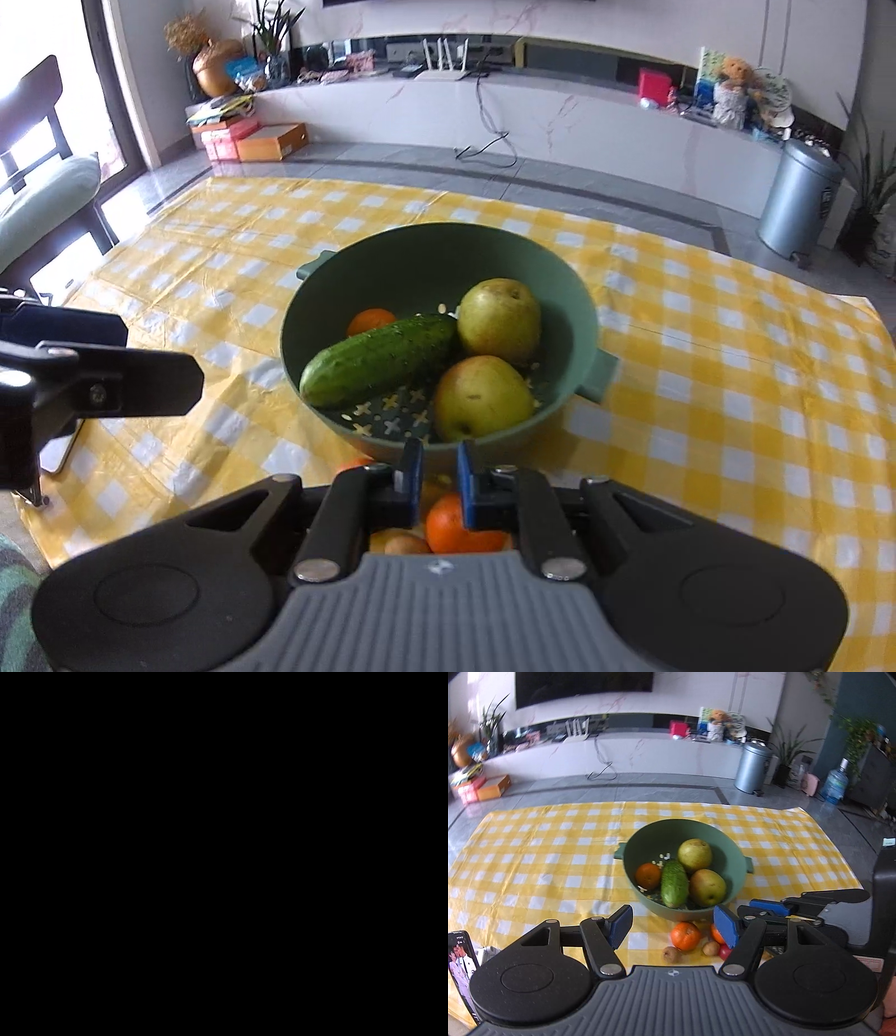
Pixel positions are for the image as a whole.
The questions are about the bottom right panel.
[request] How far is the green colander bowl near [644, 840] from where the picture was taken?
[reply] 36 centimeters
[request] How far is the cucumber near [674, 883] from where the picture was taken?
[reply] 26 centimeters
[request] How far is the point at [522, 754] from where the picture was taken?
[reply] 123 centimeters
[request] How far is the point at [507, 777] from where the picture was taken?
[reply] 131 centimeters
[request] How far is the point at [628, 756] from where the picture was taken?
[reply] 146 centimeters
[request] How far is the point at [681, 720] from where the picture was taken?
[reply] 153 centimeters
